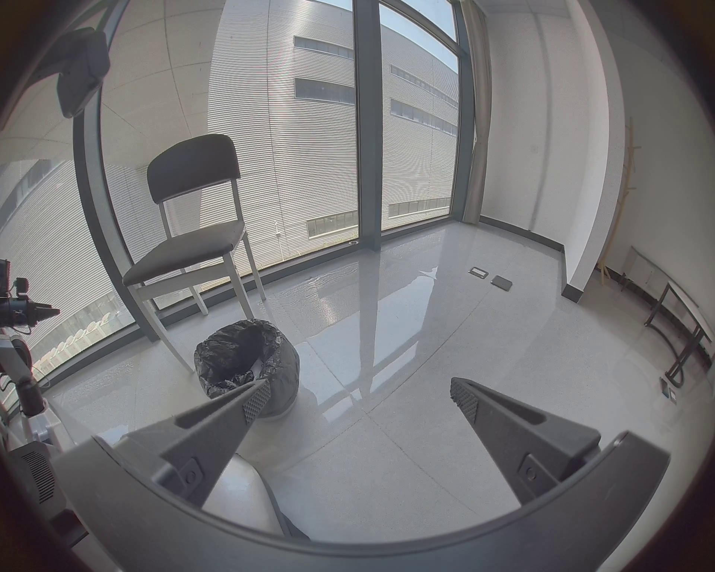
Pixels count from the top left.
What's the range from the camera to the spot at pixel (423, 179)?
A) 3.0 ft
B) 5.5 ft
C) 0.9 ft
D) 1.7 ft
B

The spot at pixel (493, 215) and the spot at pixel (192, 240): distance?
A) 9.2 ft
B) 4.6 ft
A

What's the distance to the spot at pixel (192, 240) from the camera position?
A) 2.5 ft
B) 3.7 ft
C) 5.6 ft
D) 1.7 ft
D

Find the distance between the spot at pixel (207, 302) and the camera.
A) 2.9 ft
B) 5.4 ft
A

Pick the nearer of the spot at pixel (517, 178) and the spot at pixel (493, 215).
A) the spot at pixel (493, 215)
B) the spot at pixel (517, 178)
B

